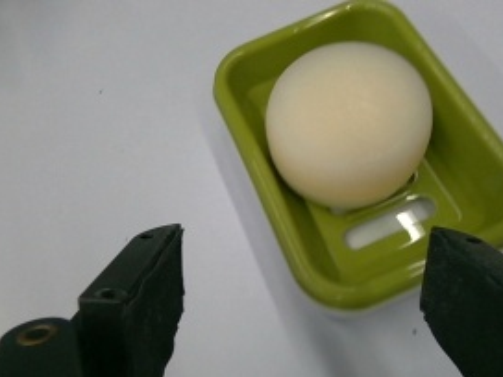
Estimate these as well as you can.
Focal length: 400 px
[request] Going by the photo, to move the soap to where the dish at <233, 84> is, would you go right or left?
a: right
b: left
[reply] b
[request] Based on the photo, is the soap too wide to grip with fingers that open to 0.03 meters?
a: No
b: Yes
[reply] b
